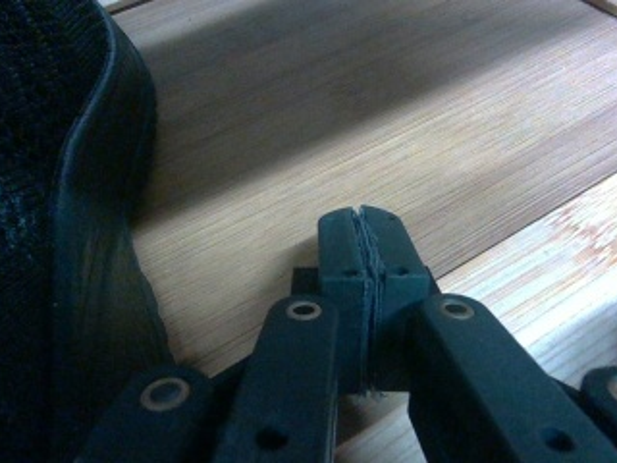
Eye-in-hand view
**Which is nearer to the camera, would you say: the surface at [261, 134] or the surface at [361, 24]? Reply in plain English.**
The surface at [261, 134], by the look of it.

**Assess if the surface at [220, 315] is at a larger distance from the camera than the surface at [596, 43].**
No.

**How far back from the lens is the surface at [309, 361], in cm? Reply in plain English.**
Maybe 6 cm.

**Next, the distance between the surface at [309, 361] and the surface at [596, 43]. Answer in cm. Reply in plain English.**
Just about 16 cm.

